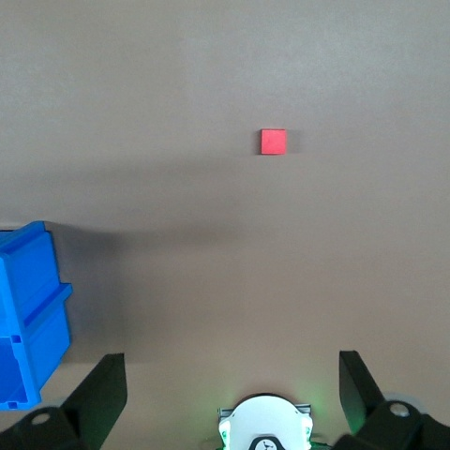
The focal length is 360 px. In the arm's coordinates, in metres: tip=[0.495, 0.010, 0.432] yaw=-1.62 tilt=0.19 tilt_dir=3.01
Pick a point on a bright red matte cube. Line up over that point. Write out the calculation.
Bright red matte cube: at (272, 138)
Going straight down, the gripper lands at: (251, 180)
Error right in the image ≈ 0.032 m
Error up in the image ≈ 0.068 m
Image right, in the arm's axes = (cos(yaw), sin(yaw)) = (cos(-1.62), sin(-1.62)) = (-0.049, -0.999)
Image up, in the arm's axes = (-sin(yaw), cos(yaw)) = (0.999, -0.049)
Move = error right × image right + error up × image up = 0.032 × (-0.049, -0.999) + 0.068 × (0.999, -0.049) = (0.066, -0.035) m
Goal = tip + move = (0.495, 0.010) + (0.066, -0.035) = (0.561, -0.025) m
Distance to move = √(0.066² + (-0.035)²) = 0.075 m
Lined up before the move (within 0.02 m)? 0.075 ≥ 0.02, so no
